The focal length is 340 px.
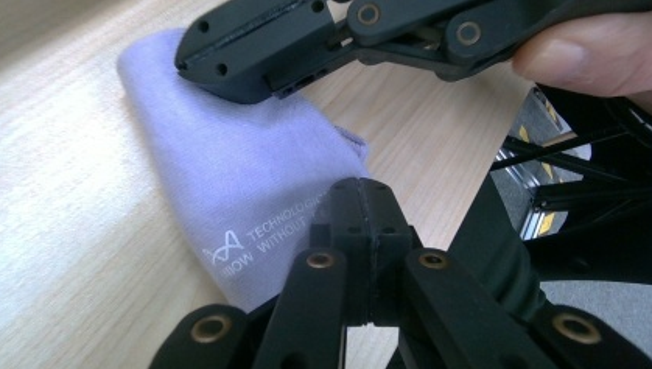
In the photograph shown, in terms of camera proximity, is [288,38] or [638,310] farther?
[638,310]

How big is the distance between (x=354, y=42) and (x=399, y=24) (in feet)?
0.038

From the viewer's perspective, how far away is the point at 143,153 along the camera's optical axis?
10.5cm

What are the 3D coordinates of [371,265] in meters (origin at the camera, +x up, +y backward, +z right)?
(-0.017, -0.073, 0.010)

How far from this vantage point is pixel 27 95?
0.093 metres

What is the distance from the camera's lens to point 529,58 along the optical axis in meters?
0.078

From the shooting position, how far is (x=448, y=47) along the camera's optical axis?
73mm

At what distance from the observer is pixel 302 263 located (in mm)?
66

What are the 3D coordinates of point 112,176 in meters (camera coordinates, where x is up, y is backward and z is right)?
(0.002, -0.100, -0.064)

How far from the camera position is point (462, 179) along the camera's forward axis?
171mm

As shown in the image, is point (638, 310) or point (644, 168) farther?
point (638, 310)

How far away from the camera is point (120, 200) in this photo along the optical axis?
0.328 feet

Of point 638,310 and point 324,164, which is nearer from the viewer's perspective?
point 324,164

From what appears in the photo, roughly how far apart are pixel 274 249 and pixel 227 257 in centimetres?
1.1

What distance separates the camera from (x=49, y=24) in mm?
98

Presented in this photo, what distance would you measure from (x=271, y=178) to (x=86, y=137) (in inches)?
2.33

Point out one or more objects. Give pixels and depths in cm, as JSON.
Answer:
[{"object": "lilac cloth", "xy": [229, 176], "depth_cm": 8.1}]

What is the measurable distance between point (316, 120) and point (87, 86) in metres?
0.070
